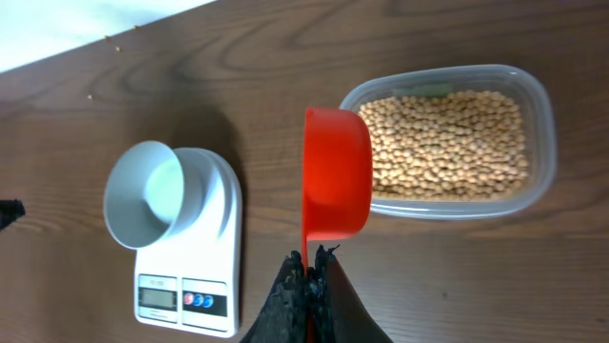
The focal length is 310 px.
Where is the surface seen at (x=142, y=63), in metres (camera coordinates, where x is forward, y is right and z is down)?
(0.512, -0.266, -0.178)

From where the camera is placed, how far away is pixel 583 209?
10.11 inches

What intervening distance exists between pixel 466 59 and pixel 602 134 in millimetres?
132

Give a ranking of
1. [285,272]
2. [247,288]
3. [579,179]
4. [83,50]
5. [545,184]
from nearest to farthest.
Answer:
[285,272] → [545,184] → [579,179] → [247,288] → [83,50]

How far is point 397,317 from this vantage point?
295mm

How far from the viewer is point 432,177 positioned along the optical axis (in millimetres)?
256

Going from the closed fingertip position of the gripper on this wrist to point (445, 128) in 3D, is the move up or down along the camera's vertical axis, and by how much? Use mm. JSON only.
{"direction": "up", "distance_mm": 70}

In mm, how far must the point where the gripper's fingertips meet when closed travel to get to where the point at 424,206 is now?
171

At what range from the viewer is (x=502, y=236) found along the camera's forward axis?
275 mm

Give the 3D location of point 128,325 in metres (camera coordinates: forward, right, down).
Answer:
(0.419, -0.237, 0.213)

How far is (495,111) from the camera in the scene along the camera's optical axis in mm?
252

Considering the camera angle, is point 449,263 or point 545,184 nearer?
point 545,184

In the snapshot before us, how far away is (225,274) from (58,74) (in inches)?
22.08

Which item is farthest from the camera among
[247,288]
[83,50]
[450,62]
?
[83,50]

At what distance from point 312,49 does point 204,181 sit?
8.31 inches

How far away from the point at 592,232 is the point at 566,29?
7.32 inches

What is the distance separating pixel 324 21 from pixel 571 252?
1.148 feet

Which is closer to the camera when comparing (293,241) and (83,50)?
(293,241)

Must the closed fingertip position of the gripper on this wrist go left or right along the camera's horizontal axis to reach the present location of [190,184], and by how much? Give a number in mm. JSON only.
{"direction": "left", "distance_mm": 119}

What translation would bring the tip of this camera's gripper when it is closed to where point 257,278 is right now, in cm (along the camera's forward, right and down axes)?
(26.4, -5.1, 9.1)

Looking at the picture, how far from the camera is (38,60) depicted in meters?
0.645

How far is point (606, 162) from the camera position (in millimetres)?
257

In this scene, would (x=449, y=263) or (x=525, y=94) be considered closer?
(x=525, y=94)

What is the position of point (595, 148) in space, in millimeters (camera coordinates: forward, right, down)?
(262, 251, -19)

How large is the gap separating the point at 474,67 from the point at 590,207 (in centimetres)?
15.4

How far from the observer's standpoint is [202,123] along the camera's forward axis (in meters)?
0.436

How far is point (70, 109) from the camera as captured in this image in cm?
56.6
